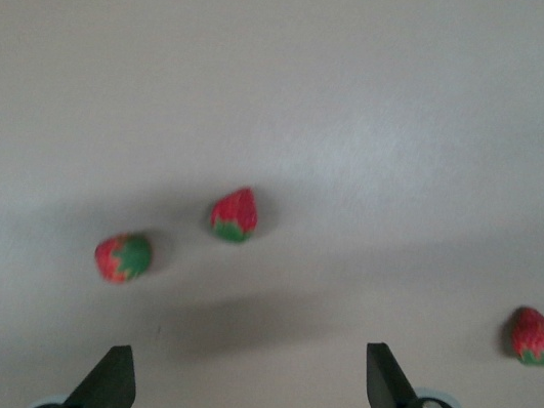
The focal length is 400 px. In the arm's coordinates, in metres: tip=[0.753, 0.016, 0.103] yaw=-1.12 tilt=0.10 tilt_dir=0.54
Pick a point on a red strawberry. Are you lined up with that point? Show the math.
Red strawberry: at (539, 341)
Spot straight below the gripper: (261, 292)
Error right in the picture ≈ 0.178 m
Error up in the picture ≈ -0.031 m
Picture right, in the arm's axes = (cos(yaw), sin(yaw)) = (cos(-1.12), sin(-1.12)) = (0.436, -0.900)
Picture up, in the arm's axes = (-sin(yaw), cos(yaw)) = (0.900, 0.436)
Move = error right × picture right + error up × picture up = 0.178 × (0.436, -0.900) + (-0.031) × (0.900, 0.436) = (0.050, -0.174) m
Target = tip + move = (0.753, 0.016) + (0.050, -0.174) = (0.803, -0.158) m
Length of the move = √(0.050² + (-0.174)²) = 0.181 m
Lined up (within 0.02 m)? 0.181 ≥ 0.02, so no
